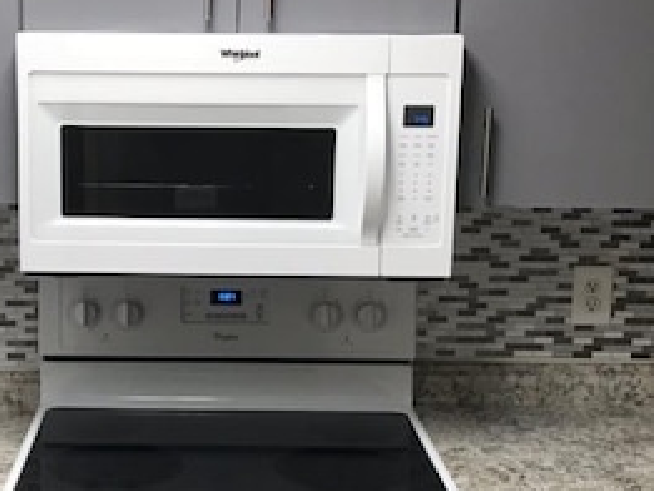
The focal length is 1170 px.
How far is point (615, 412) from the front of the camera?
8.01ft

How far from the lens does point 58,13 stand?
6.42 ft

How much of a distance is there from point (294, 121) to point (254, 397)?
601 mm

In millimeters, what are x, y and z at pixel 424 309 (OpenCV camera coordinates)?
(195, 132, 2416)

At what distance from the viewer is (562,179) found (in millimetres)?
2078

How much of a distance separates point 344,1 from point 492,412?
0.91 m

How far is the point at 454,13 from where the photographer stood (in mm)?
2033

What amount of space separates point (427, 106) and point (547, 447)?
0.68m

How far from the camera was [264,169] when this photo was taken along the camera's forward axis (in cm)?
198

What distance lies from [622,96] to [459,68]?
11.6 inches

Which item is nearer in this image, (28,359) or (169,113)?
(169,113)

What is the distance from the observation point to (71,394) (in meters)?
2.25

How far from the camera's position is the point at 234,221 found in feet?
6.50

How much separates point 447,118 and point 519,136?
16cm

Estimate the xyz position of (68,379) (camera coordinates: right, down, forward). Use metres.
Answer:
(-0.51, 0.26, 2.25)

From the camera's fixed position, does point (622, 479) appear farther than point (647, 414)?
No

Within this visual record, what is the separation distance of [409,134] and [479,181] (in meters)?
0.17

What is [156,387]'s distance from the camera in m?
2.27

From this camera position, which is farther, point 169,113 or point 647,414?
point 647,414

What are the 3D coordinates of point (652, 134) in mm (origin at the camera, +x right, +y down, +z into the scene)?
(545, -186, 2078)

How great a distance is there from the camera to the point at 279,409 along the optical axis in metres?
2.28
